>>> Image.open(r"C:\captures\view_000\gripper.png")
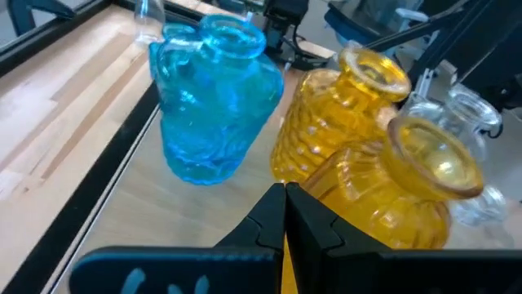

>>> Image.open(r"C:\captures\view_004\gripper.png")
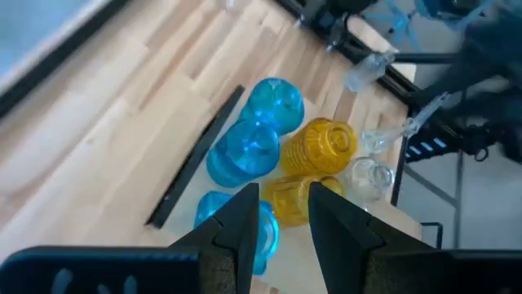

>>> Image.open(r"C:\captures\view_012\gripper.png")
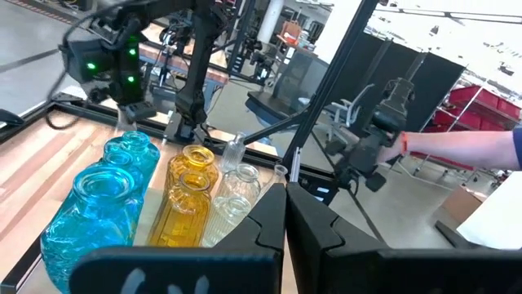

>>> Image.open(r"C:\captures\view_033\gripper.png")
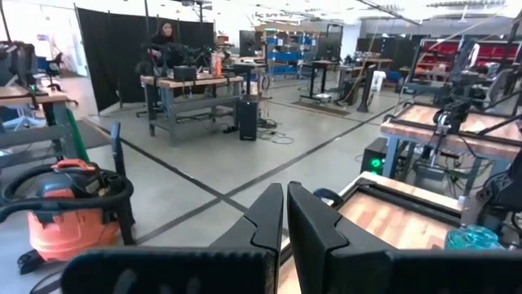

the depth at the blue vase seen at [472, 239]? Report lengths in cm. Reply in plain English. Estimated at 35.9 cm.
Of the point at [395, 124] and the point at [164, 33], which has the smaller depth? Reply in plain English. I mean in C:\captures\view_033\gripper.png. The nearer one is the point at [395, 124].
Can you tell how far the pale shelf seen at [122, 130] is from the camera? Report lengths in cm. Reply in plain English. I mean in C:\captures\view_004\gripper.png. Maybe 44.0 cm.
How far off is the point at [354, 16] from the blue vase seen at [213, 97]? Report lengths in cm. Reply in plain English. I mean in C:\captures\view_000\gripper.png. Approximately 238.0 cm.
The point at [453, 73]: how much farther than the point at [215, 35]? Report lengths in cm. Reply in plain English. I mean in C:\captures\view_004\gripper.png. The point at [453, 73] is 9.7 cm farther back.
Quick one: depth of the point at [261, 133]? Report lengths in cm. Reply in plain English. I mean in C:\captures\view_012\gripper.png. The depth is 86.4 cm.
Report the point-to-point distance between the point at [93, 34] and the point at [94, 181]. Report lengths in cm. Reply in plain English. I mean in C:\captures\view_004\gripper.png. It's about 25.9 cm.
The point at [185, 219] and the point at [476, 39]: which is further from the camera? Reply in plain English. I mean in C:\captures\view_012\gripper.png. the point at [476, 39]
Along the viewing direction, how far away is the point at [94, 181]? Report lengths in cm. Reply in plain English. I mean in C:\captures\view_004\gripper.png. That's 40.4 cm.
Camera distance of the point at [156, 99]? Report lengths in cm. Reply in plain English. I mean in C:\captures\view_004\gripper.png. The camera is 47.9 cm from the point at [156, 99].
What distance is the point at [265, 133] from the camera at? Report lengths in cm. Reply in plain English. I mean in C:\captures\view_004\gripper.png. I'd say 26.2 cm.
